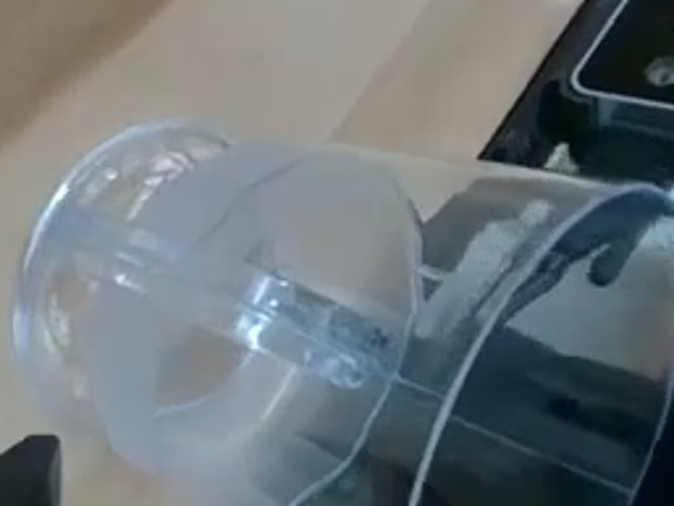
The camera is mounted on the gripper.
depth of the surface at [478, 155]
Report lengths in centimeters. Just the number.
25
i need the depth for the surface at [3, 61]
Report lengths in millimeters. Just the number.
130
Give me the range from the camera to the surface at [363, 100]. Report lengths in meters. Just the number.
0.20
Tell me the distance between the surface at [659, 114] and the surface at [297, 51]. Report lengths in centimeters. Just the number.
11
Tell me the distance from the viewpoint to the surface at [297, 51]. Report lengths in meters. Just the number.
0.18
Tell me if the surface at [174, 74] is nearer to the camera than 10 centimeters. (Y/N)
N
